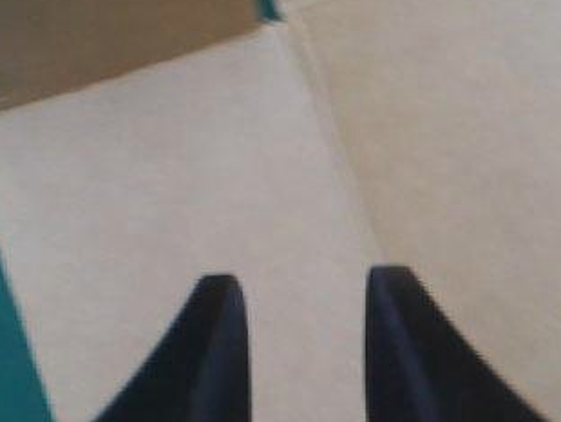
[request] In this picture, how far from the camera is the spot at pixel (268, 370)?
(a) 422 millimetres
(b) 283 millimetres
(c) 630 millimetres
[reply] (b)
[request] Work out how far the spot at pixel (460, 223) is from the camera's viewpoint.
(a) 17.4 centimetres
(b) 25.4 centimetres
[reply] (b)
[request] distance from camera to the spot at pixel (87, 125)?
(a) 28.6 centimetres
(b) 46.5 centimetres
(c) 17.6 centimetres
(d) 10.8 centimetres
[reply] (a)
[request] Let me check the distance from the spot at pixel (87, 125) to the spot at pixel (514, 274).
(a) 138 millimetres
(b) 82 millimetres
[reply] (a)
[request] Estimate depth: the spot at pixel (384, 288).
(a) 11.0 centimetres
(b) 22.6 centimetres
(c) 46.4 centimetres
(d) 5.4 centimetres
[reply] (a)
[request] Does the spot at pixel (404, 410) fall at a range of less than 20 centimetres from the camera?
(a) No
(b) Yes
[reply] (b)
